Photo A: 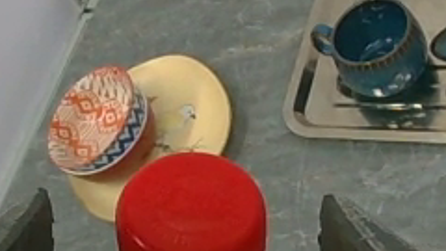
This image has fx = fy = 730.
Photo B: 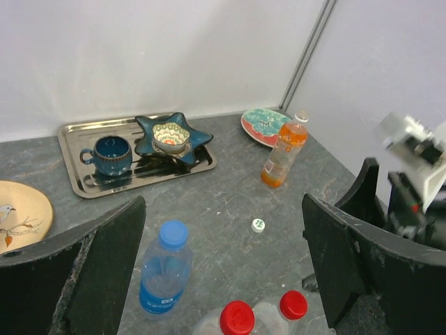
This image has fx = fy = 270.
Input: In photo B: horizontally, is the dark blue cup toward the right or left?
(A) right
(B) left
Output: B
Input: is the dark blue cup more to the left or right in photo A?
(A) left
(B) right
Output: B
